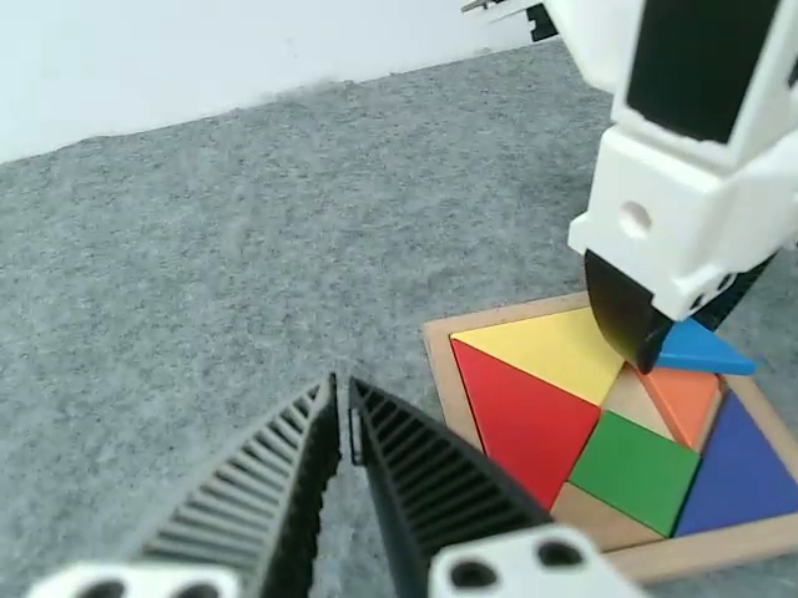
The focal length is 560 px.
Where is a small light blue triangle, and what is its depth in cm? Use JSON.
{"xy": [691, 348], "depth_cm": 18.7}
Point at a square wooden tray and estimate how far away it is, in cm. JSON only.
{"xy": [677, 557], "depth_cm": 17.8}
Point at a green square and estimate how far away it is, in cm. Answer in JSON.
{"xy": [636, 470], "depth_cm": 19.4}
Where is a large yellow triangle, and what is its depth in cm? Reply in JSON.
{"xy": [561, 348], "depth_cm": 22.9}
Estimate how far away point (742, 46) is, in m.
0.106
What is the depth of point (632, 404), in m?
0.213
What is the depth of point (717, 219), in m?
0.128
